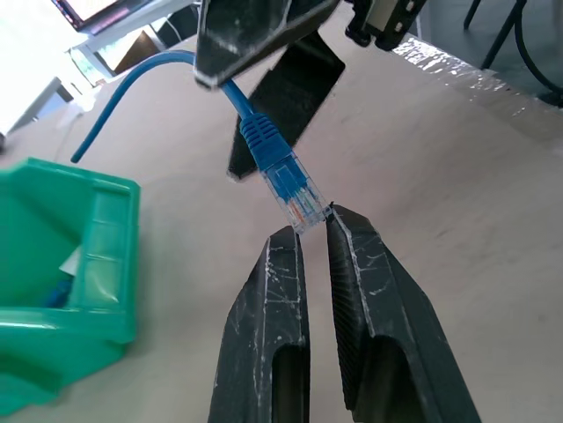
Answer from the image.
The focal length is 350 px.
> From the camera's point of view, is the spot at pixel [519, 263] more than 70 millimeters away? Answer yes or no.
yes
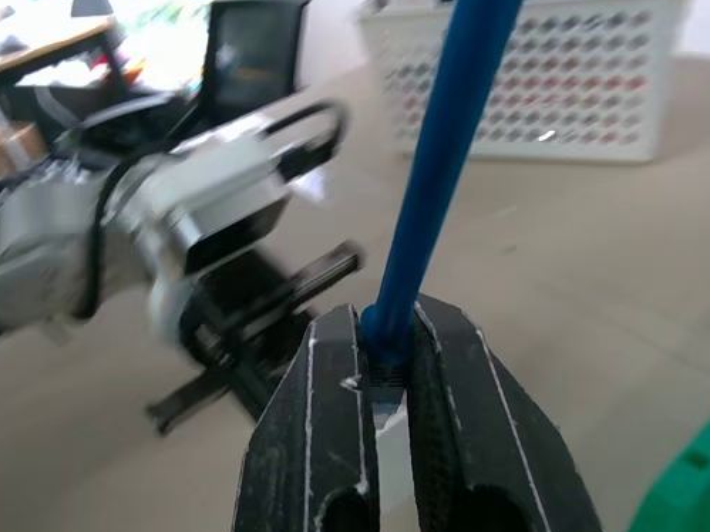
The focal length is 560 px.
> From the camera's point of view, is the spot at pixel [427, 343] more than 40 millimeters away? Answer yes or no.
yes
